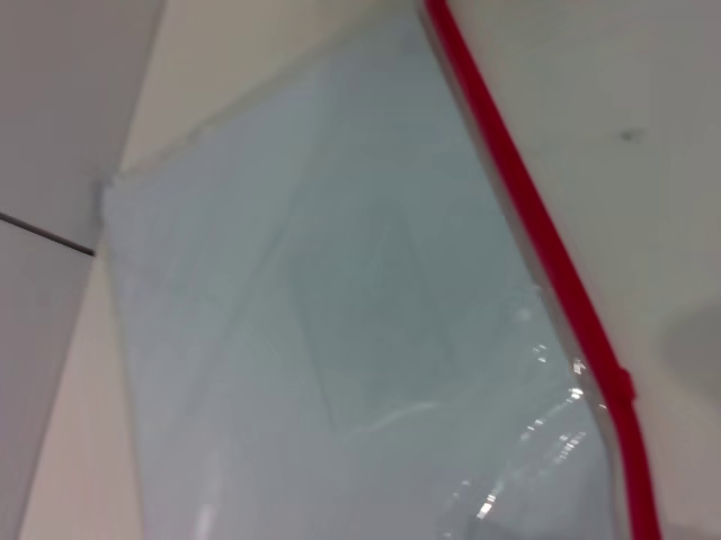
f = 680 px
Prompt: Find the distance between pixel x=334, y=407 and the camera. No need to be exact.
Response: 30 cm.

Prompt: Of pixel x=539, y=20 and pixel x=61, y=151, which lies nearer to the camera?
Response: Pixel x=539, y=20.

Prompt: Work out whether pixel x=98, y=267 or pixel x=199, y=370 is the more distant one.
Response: Pixel x=98, y=267.

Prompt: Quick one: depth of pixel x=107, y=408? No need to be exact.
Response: 37 cm.

